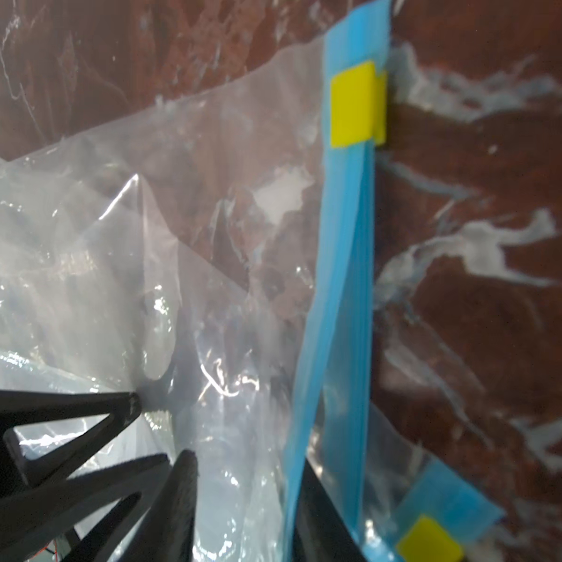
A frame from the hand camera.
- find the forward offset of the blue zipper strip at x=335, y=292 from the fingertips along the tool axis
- 15 mm
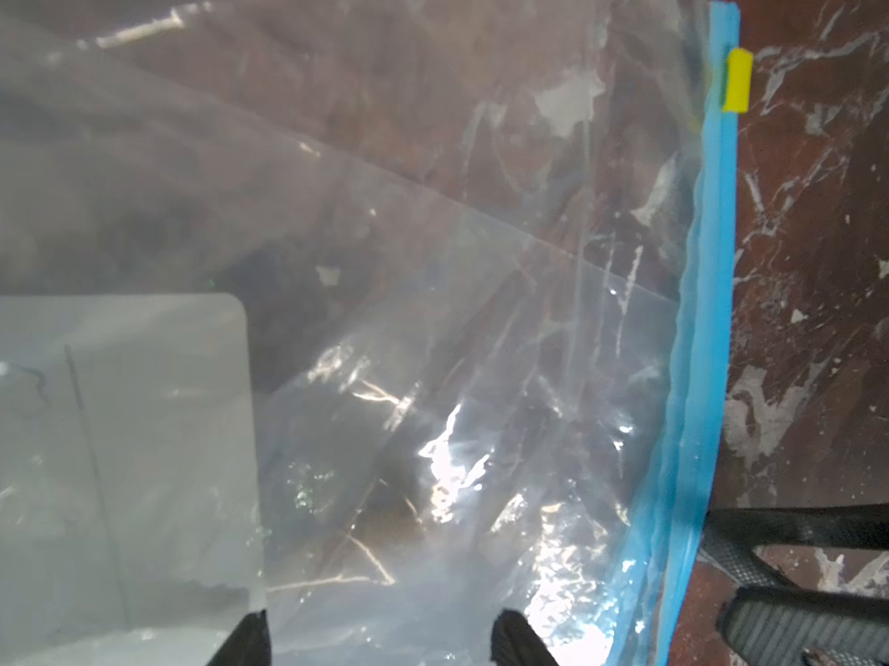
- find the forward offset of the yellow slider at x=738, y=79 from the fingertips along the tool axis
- 81 mm
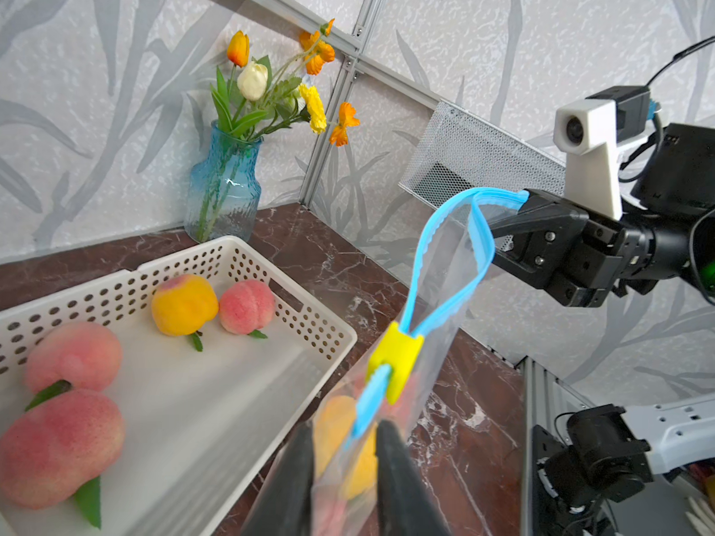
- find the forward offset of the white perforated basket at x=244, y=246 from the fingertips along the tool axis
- 378 mm
